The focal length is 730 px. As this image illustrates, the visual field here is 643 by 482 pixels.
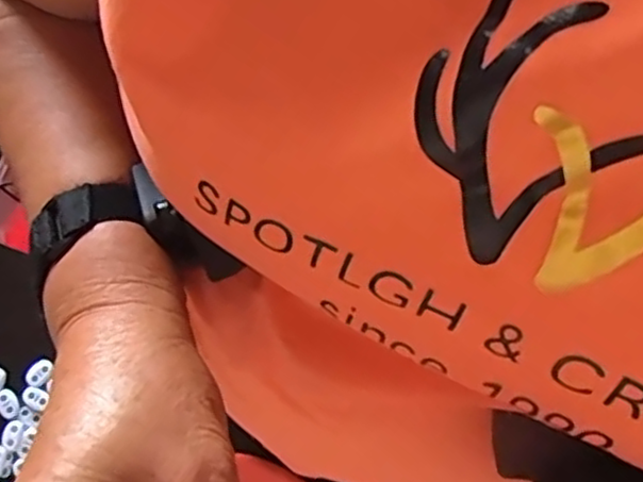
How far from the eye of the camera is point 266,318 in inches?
10.82

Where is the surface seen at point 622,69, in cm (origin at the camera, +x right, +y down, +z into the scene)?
(5.6, -3.3, 14.7)

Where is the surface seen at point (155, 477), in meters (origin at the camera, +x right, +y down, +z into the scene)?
(-0.047, 0.066, 0.201)

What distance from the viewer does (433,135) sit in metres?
0.17

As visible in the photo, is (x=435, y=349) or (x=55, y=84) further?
(x=55, y=84)

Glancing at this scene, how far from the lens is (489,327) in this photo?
7.59 inches

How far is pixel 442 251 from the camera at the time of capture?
18.6 centimetres

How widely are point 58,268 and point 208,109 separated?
0.11 m

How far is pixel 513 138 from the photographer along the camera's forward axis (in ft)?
0.53

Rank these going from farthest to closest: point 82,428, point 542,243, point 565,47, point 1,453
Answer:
point 1,453, point 82,428, point 542,243, point 565,47

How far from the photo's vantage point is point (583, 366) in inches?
7.42

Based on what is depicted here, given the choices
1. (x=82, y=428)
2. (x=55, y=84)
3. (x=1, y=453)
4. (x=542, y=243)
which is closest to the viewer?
(x=542, y=243)

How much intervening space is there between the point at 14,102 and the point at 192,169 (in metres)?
0.14

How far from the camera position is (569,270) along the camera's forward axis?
0.580ft

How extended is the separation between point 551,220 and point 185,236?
13.9cm

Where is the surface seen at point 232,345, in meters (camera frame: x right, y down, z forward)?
(-0.039, 0.044, 0.307)

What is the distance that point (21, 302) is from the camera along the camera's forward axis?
0.55 metres

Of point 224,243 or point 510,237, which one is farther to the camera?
point 224,243

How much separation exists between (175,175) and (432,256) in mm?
77

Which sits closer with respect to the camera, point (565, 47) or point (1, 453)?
point (565, 47)

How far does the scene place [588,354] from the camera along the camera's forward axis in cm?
18.7

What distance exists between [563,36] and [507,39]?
0.035ft

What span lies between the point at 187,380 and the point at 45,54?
164 mm
